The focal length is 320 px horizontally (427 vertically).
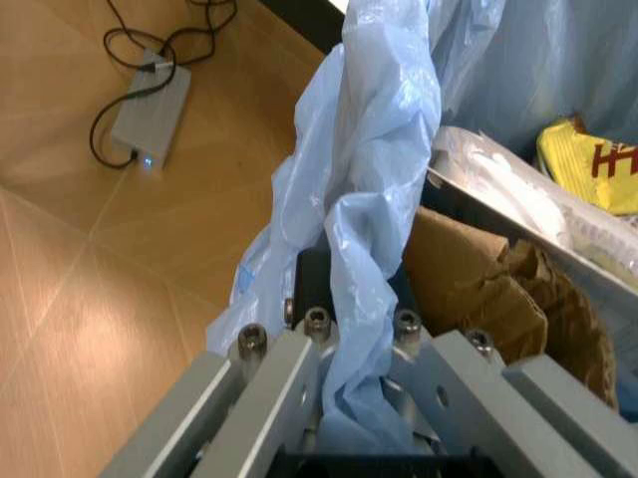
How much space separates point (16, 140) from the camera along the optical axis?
80.0 centimetres

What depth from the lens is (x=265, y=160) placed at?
1.084 metres

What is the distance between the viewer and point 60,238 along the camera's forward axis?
783 mm

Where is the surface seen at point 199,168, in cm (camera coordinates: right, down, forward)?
(-35.5, -16.3, 98.0)

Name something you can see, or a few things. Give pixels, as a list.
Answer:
- yellow wrapper [588,164]
- clear tray [518,205]

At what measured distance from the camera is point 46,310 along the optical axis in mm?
734

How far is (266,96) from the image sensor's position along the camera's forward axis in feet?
3.802

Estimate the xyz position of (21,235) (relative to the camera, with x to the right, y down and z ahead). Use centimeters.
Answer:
(-69.2, -0.9, 75.3)

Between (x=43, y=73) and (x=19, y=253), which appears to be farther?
(x=43, y=73)

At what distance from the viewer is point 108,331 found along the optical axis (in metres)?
0.772

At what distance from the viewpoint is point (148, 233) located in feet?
2.852

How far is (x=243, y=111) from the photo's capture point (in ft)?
3.609

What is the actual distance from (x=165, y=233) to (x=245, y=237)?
0.219 metres

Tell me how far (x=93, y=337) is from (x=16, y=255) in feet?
0.718

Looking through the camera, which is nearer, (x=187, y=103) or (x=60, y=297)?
(x=60, y=297)

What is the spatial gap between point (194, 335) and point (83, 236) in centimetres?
32.9

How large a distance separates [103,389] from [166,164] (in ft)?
1.543
